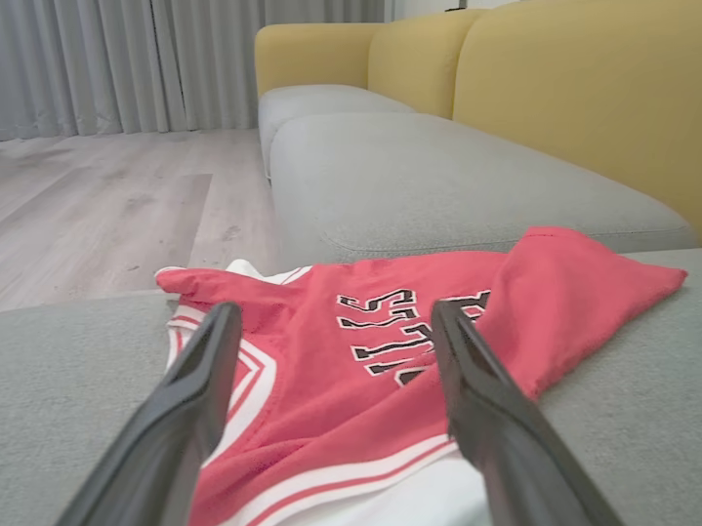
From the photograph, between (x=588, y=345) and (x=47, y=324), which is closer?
(x=588, y=345)

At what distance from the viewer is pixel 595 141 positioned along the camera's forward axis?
37.07 inches

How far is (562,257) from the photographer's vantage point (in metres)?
0.387

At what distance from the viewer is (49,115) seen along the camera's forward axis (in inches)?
125.71

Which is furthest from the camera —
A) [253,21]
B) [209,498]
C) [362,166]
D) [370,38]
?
[253,21]

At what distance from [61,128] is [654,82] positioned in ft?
11.684

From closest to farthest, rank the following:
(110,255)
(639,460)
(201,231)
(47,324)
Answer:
(639,460) < (47,324) < (110,255) < (201,231)

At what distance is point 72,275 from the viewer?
4.115 feet

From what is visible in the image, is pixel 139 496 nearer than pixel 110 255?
Yes

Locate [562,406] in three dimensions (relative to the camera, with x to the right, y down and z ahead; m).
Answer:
(0.111, 0.076, 0.250)

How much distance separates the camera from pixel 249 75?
3.370 m

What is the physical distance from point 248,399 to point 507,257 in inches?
9.75

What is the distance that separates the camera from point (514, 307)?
0.322m

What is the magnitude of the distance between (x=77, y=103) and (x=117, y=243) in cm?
232.2

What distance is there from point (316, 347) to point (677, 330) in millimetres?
238

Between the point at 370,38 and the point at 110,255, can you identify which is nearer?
the point at 110,255

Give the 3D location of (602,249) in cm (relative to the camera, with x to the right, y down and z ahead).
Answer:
(21.3, -1.1, 40.8)

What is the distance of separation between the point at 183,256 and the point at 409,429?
127.3cm

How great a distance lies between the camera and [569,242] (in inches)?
16.27

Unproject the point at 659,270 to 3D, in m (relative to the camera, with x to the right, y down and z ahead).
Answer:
(0.239, 0.006, 0.372)

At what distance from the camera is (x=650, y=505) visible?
19.7 cm

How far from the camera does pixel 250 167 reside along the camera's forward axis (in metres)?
2.373

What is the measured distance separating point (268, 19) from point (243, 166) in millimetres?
1476
